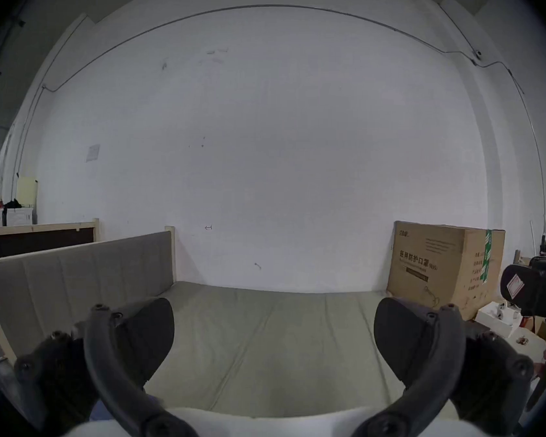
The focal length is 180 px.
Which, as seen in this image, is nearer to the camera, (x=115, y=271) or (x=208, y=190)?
(x=115, y=271)

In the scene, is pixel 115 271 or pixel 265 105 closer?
pixel 115 271

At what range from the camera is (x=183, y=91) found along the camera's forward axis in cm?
111.1

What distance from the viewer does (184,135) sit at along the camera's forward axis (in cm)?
113.0

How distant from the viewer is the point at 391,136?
1075mm

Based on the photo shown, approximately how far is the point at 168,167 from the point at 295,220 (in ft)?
3.137

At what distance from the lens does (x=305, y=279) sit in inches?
44.98

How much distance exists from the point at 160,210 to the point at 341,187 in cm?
124.6

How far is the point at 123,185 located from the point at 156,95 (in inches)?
31.25

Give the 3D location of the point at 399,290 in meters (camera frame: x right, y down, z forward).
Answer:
(0.816, 0.468, 0.956)

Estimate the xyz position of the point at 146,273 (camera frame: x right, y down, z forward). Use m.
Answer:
(-0.686, 0.302, 0.823)

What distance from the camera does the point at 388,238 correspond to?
111.4 centimetres

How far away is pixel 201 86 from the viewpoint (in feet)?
3.645

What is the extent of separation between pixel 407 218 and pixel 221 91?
5.374 feet

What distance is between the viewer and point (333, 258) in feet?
3.719

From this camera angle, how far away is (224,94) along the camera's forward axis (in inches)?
43.85

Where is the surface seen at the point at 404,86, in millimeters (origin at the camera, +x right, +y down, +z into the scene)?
(1110, -1104, 1031)

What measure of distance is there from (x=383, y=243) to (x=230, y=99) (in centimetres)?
147.1

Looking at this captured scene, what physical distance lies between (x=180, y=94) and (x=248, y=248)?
1283 millimetres

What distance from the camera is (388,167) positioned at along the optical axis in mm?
1091
